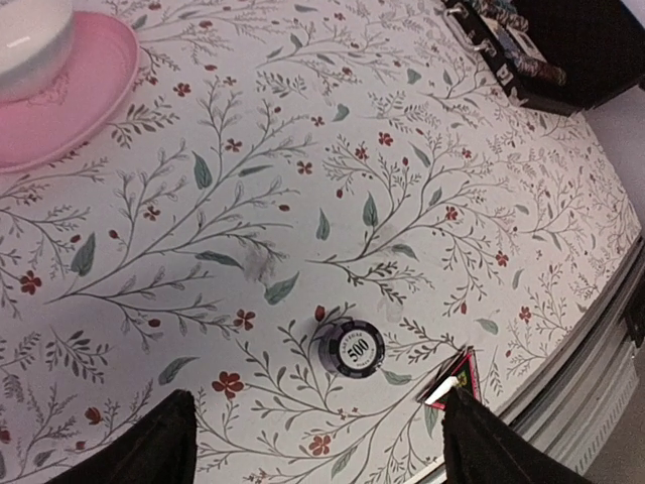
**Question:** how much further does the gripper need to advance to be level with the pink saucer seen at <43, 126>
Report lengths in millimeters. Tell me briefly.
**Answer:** Estimated 177 millimetres.

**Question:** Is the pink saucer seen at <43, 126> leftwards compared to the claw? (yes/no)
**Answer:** Yes.

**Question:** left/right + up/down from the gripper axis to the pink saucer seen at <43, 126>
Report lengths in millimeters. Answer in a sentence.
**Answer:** It's 239 millimetres to the left and 79 millimetres up.

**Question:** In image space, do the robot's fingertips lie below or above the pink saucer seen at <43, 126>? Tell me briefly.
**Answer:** In the image, the robot's fingertips are below the pink saucer seen at <43, 126>.

